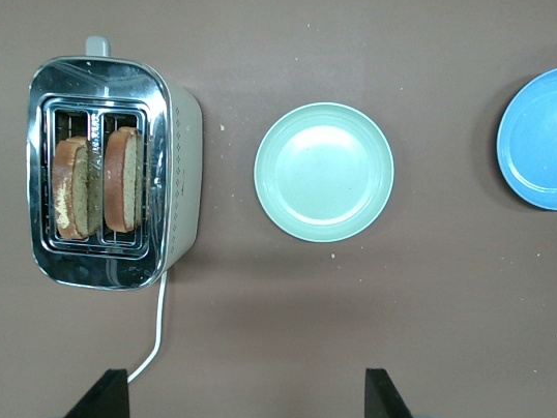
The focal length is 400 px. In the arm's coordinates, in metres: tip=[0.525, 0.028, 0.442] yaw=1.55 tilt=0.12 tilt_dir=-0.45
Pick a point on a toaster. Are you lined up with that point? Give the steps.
Toaster: pixel (87, 96)
Spot straight below the gripper: (281, 210)
Offset right in the image ≈ -0.190 m
Offset up in the image ≈ 0.148 m
Image right, in the arm's axes = (cos(yaw), sin(yaw)) = (cos(1.55), sin(1.55)) = (0.021, 1.000)
Image up, in the arm's axes = (-sin(yaw), cos(yaw)) = (-1.000, 0.021)
Move = offset right × image right + offset up × image up = -0.190 × (0.021, 1.000) + 0.148 × (-1.000, 0.021) = (-0.152, -0.187) m
Goal = tip + move = (0.525, 0.028) + (-0.152, -0.187) = (0.373, -0.159) m
Length of the move = √((-0.152)² + (-0.187)²) = 0.241 m
Lined up (within 0.02 m)? 0.241 ≥ 0.02, so no
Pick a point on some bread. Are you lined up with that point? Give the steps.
Bread: pixel (123, 154)
Spot straight below the gripper: (281, 210)
Offset right in the image ≈ -0.141 m
Offset up in the image ≈ 0.089 m
Image right, in the arm's axes = (cos(yaw), sin(yaw)) = (cos(1.55), sin(1.55)) = (0.021, 1.000)
Image up, in the arm's axes = (-sin(yaw), cos(yaw)) = (-1.000, 0.021)
Move = offset right × image right + offset up × image up = -0.141 × (0.021, 1.000) + 0.089 × (-1.000, 0.021) = (-0.092, -0.139) m
Goal = tip + move = (0.525, 0.028) + (-0.092, -0.139) = (0.433, -0.111) m
Length of the move = √((-0.092)² + (-0.139)²) = 0.167 m
Lined up (within 0.02 m)? 0.167 ≥ 0.02, so no
